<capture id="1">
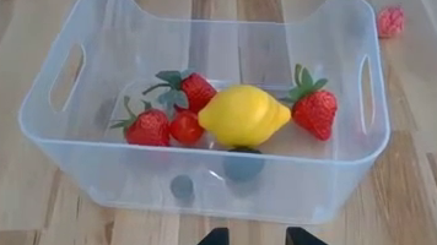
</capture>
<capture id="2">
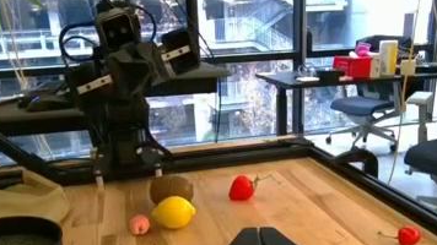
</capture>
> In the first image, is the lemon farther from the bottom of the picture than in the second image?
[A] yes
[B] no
[A] yes
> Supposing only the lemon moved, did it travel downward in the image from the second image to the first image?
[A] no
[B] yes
[A] no
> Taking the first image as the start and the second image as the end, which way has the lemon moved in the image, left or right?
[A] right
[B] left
[B] left
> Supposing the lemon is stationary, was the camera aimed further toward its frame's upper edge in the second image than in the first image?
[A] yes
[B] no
[A] yes
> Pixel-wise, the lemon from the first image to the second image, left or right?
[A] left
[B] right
[A] left
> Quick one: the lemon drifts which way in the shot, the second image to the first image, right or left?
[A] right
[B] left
[A] right
